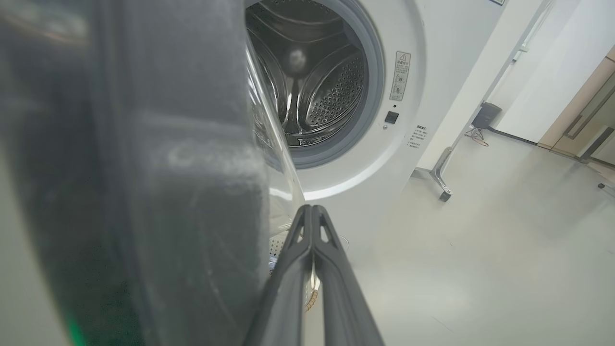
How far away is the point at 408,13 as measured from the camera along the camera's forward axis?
0.352 metres

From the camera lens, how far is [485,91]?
1.044 meters

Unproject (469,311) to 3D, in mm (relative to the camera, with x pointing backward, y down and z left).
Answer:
(-709, 392, -494)

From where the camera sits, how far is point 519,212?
4.440 feet

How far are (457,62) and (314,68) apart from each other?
24.6 centimetres

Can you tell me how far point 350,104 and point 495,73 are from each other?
3.101 feet

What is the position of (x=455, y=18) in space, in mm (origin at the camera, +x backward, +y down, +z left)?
(-355, -258, -229)

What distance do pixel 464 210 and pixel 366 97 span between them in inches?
42.61

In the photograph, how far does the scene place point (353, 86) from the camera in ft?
1.429

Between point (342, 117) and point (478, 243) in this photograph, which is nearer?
point (342, 117)

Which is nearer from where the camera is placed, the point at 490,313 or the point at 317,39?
the point at 317,39

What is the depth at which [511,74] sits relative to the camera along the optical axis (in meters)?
2.607

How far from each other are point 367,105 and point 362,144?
8.4cm

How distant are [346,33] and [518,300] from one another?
1.024 meters

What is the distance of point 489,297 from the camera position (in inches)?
30.47

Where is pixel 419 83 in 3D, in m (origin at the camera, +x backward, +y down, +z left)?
(-0.417, -0.180, -0.198)

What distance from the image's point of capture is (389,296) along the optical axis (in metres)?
0.686

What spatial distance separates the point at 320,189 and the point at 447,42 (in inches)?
14.20

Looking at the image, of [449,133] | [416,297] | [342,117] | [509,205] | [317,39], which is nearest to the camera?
[317,39]

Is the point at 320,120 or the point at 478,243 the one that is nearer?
the point at 320,120

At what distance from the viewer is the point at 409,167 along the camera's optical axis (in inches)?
20.17

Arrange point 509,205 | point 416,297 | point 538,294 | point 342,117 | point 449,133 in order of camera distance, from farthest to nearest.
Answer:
point 509,205 > point 449,133 > point 538,294 > point 416,297 > point 342,117

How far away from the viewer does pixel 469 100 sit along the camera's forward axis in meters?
1.074
